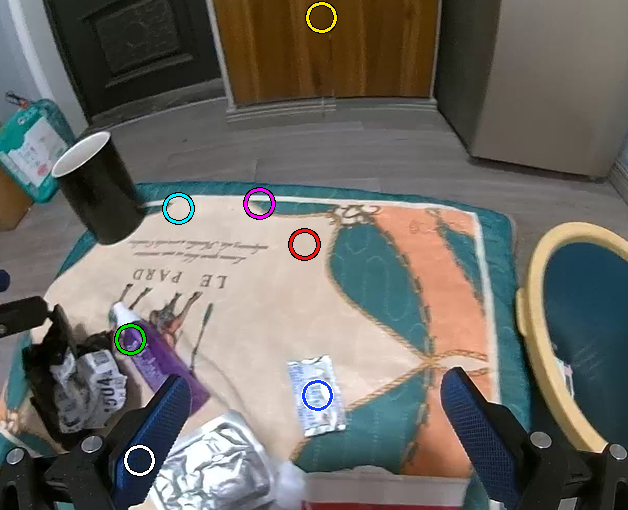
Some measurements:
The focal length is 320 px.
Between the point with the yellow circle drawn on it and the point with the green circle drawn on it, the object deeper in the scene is the point with the yellow circle drawn on it.
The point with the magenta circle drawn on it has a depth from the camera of 340 mm.
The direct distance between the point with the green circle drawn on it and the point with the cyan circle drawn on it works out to 179 mm.
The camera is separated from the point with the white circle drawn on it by 63 mm.
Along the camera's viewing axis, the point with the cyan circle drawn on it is 351 mm out.
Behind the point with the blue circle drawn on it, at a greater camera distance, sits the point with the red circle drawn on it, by 97 mm.
